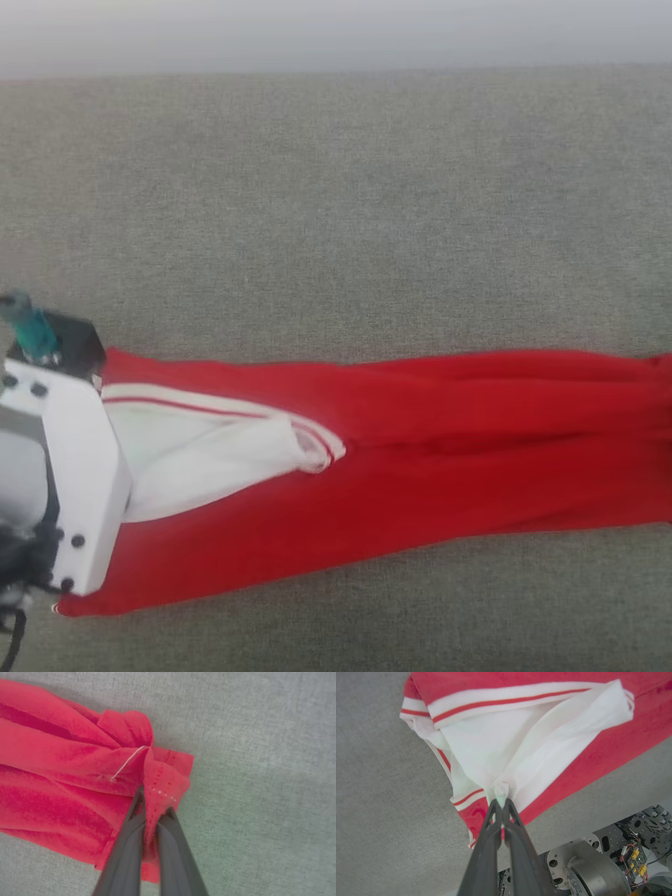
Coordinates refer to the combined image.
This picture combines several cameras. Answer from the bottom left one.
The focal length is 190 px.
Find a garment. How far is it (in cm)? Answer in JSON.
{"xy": [15, 773], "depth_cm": 14.2}
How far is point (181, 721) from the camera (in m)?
0.134
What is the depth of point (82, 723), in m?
0.129
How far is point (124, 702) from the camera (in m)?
0.140
